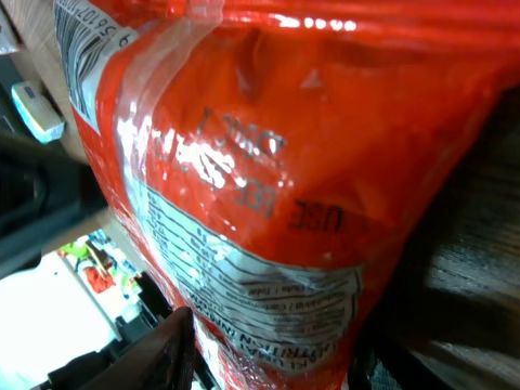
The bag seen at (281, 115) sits 0.06 meters from the gripper's fingertips.
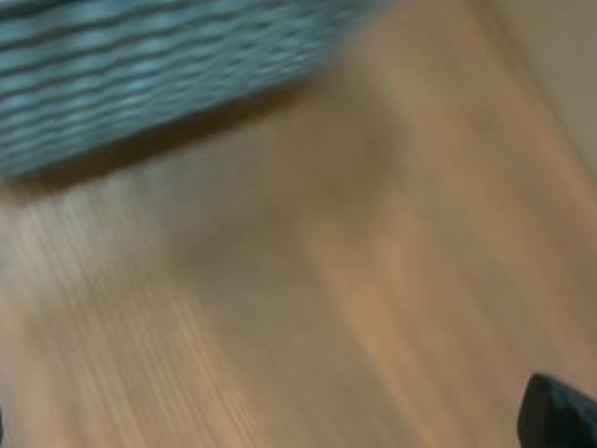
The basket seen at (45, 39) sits 0.18 meters from the gripper's fingertips.
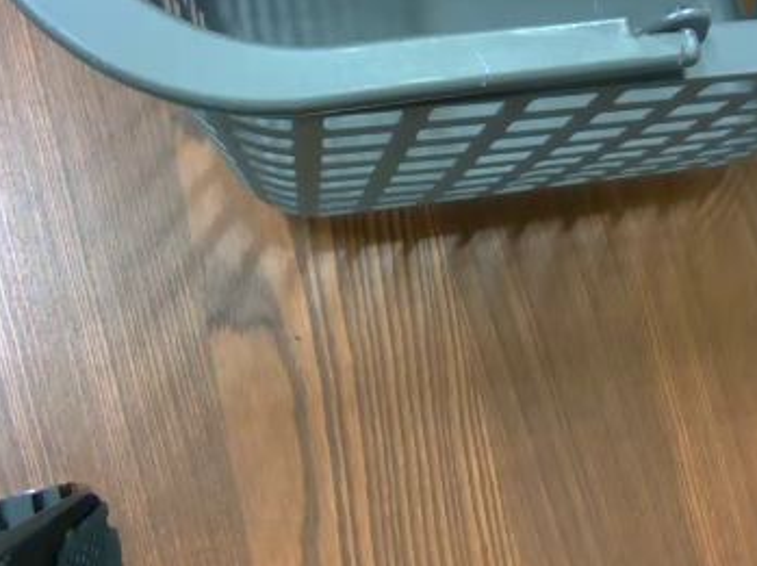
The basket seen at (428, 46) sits 0.12 meters from the gripper's fingertips.
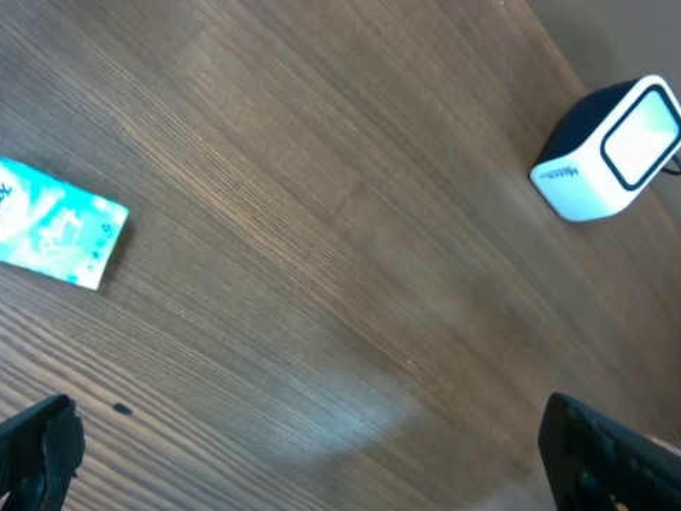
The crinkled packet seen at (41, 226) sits 0.22 meters from the gripper's fingertips.
